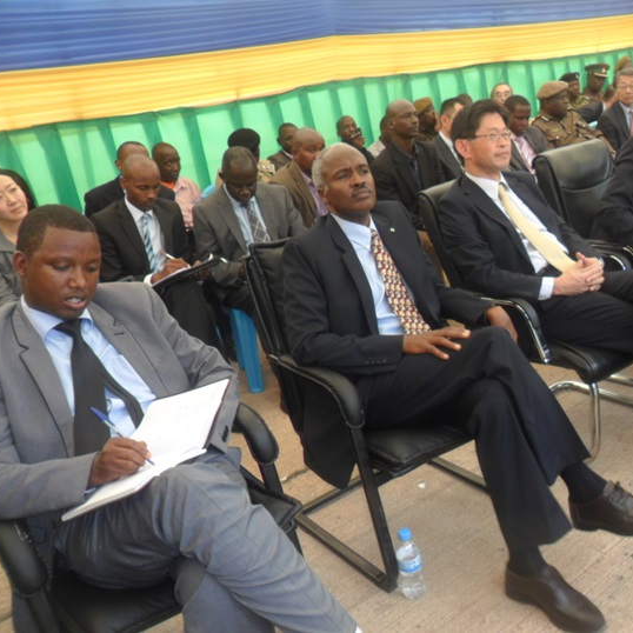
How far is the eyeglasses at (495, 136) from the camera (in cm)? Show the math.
Edges: (474, 138), (511, 134)
Actual span ≈ 13.7 cm
Span in pixels = √((511 − 474)² + (138 − 134)²) = 37 px
Focal length ≈ 660 px
Distance = focal length × actual span ÷ span in pixels = 660 × 13.7 ÷ 37 = 244.4 cm
